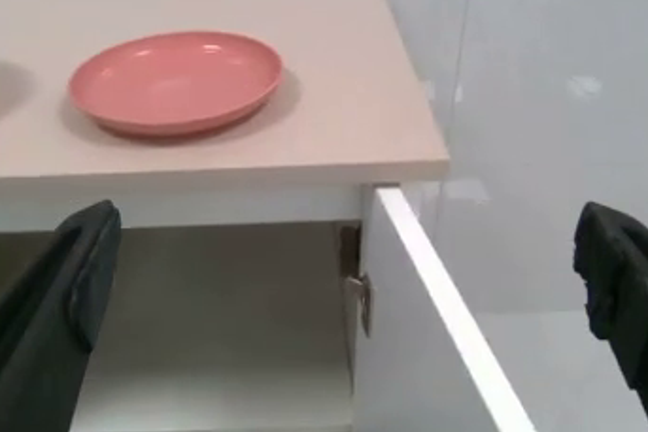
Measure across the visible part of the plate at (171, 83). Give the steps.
True size: about 16.5 cm
Edge pixels: (70, 94), (281, 73)
Apparent size = sqrt((281 - 70)^2 + (94 - 73)^2) = 212 px
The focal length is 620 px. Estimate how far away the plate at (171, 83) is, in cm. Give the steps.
Depth = focal length * true size / apparent size = 620 * 16.5 / 212 = 48.3 cm
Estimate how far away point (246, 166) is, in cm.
42.0
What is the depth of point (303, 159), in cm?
42.6
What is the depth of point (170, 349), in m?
0.753
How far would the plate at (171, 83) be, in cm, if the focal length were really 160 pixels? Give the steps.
Depth = focal length * true size / apparent size = 160 * 16.5 / 212 = 12.5 cm
